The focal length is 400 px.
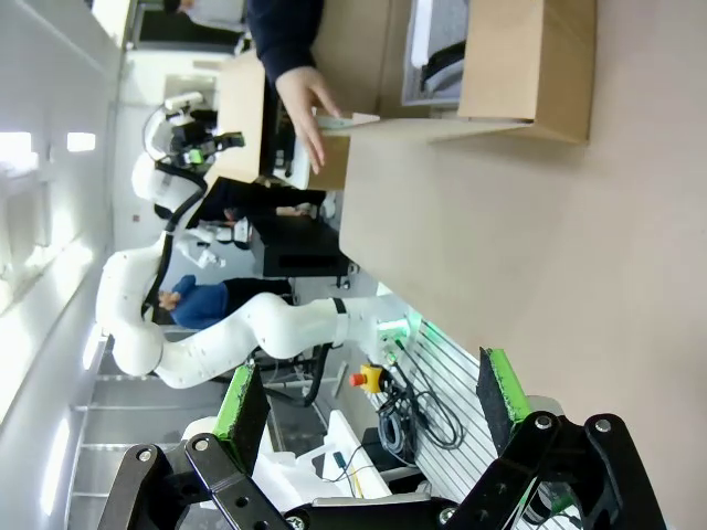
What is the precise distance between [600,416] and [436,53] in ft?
1.73

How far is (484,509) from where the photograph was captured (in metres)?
0.07

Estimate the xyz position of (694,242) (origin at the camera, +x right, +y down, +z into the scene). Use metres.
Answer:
(0.318, -0.030, 0.278)

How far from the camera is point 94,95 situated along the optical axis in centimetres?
355.4

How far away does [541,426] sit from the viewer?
0.301 ft

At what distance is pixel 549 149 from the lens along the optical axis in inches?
17.55

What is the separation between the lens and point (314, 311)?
0.93 metres

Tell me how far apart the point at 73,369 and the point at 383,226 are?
11.965ft

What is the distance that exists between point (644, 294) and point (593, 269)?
0.07 m

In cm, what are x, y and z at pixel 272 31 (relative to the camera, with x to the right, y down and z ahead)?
(-13.3, -39.5, 56.2)

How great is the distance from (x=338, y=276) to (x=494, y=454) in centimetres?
237.6

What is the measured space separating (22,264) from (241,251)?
189.3 cm

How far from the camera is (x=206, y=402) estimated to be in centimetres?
369.5

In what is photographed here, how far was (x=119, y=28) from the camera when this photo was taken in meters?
3.90

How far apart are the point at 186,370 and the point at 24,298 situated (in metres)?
2.35

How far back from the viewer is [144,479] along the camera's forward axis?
0.266 feet

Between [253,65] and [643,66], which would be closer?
[643,66]

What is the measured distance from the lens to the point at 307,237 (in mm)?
3009

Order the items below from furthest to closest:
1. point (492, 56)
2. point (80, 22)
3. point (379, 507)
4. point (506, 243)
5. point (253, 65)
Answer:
point (80, 22)
point (253, 65)
point (506, 243)
point (492, 56)
point (379, 507)

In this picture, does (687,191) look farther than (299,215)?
No

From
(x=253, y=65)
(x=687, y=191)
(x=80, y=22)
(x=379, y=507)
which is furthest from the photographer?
(x=80, y=22)

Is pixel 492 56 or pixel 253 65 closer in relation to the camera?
pixel 492 56

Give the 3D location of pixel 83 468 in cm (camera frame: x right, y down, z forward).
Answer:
(-223.9, 160.9, 250.1)
